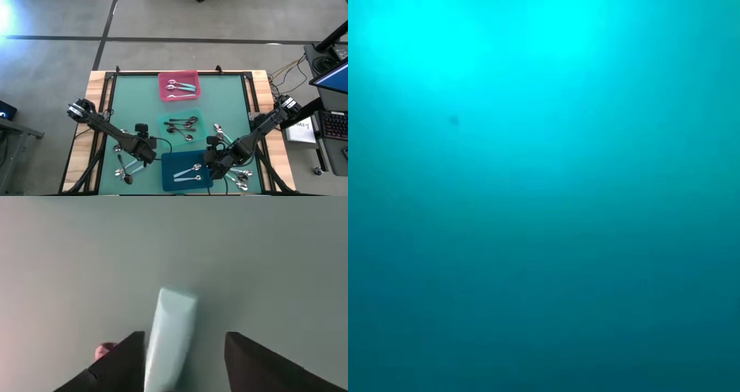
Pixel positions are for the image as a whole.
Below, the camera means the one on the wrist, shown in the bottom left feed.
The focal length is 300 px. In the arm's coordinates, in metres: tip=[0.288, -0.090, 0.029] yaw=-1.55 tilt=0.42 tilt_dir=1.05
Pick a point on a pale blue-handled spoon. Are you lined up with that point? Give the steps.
Pale blue-handled spoon: pixel (169, 345)
Going straight down, the gripper lands at: (208, 320)
Error right in the picture ≈ -0.017 m
Error up in the picture ≈ -0.012 m
Picture right, in the arm's axes = (cos(yaw), sin(yaw)) = (cos(-1.55), sin(-1.55)) = (0.021, -1.000)
Picture up, in the arm's axes = (-sin(yaw), cos(yaw)) = (1.000, 0.021)
Move = error right · picture right + error up · picture up = -0.017 · (0.021, -1.000) + (-0.012) · (1.000, 0.021) = (-0.012, 0.017) m
Target = tip + move = (0.288, -0.090) + (-0.012, 0.017) = (0.276, -0.073) m
Length of the move = √((-0.012)² + 0.017²) = 0.021 m
Lined up (within 0.02 m)? 0.021 ≥ 0.02, so no
